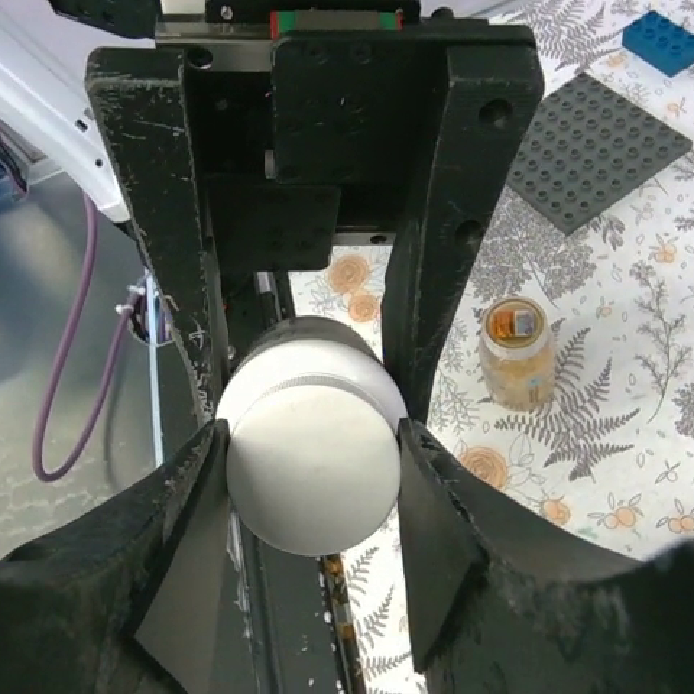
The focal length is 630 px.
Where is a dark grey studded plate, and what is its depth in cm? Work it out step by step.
Location: (597, 145)
Edges: (519, 194), (639, 108)
Span in pixels = √((639 - 519)² + (194 - 108)²) = 148 px
Real span ≈ 12.9 cm
Depth = focal length · real span / span in pixels = 630 · 12.9 / 148 = 54.9 cm
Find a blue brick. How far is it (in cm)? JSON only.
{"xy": [657, 39], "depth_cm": 55.8}
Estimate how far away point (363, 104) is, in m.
0.15
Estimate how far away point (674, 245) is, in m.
0.48
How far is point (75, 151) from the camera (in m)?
0.43
